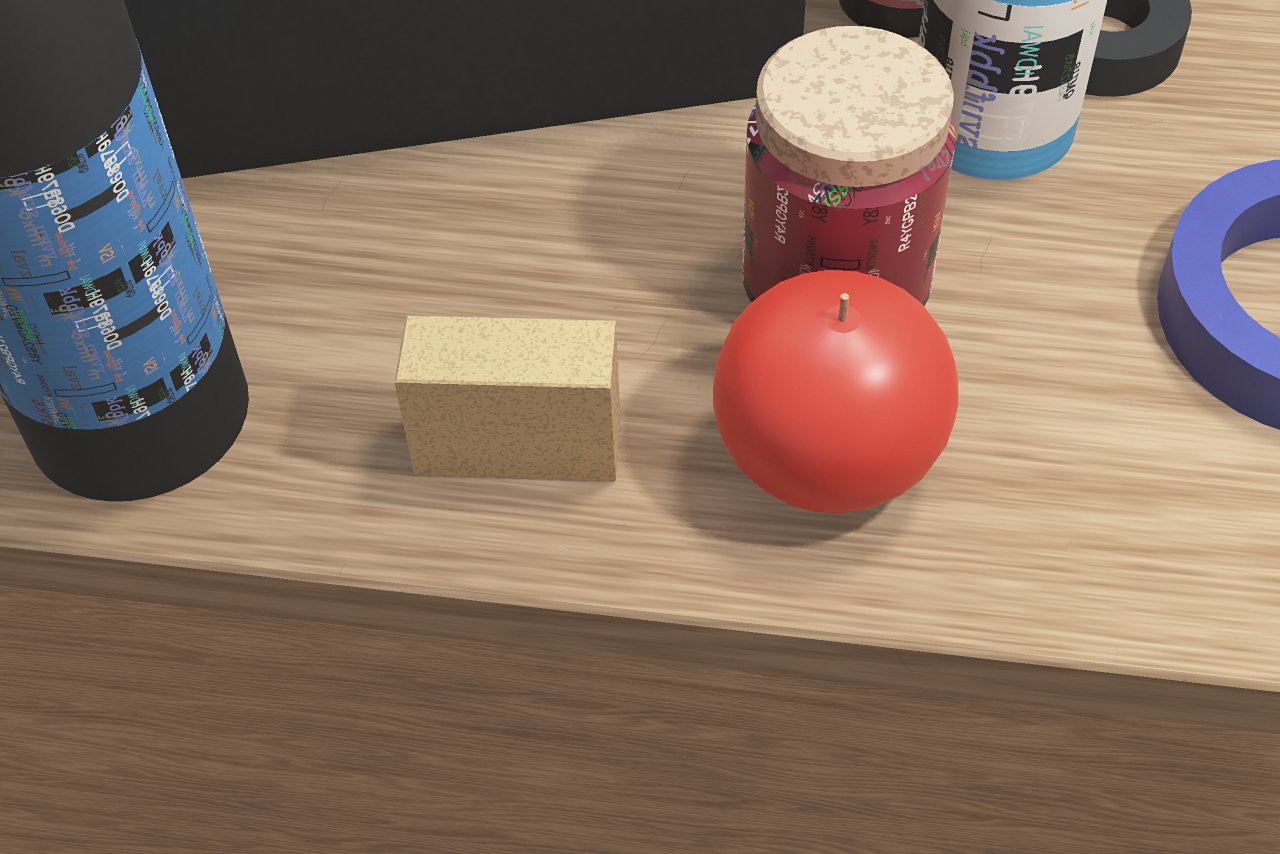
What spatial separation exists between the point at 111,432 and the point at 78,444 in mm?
13

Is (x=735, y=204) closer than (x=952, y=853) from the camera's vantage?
Yes

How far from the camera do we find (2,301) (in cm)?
51.1

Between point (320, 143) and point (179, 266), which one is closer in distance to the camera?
point (179, 266)

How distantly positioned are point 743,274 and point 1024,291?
0.101m

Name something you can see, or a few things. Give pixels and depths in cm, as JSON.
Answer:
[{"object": "box", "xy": [510, 397], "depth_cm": 55.6}]

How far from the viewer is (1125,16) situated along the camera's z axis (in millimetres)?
718

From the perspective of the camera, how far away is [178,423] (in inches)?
22.53

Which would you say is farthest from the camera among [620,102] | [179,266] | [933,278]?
[620,102]

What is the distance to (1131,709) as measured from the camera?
22.13 inches

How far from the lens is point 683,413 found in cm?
60.7

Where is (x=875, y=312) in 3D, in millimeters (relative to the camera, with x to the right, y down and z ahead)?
(71, -35, 540)

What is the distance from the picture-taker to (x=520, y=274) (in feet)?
2.122

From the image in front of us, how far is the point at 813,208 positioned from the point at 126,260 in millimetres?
211

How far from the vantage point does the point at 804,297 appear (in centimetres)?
54.6

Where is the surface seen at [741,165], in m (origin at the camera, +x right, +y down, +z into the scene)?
(0.039, -0.099, 0.677)

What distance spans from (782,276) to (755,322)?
2.16 inches

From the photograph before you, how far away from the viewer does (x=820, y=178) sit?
21.94 inches
